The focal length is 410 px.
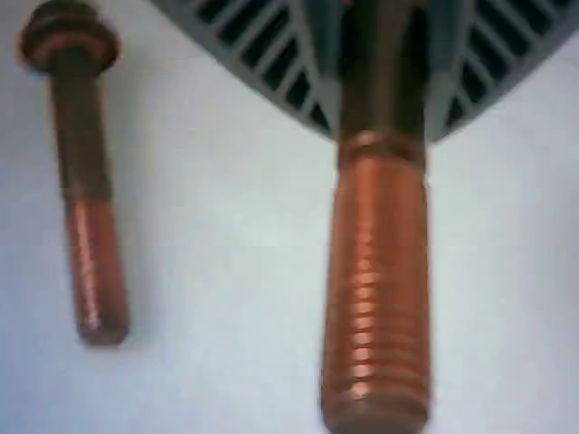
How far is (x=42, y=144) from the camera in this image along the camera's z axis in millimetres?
171

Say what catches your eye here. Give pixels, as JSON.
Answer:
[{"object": "held bolt", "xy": [376, 298]}, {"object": "white sheet", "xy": [226, 270]}]

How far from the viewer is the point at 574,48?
166mm

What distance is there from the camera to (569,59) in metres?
0.168

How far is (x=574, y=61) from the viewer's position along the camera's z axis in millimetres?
168

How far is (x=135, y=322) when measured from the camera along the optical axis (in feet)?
0.721
